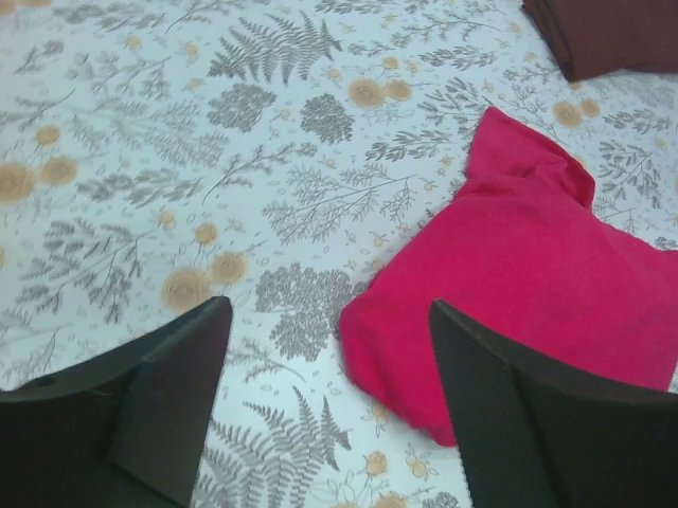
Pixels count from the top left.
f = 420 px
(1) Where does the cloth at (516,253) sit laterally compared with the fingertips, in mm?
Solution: 169 millimetres to the right
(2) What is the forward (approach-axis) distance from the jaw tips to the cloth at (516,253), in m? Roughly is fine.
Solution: 0.16 metres
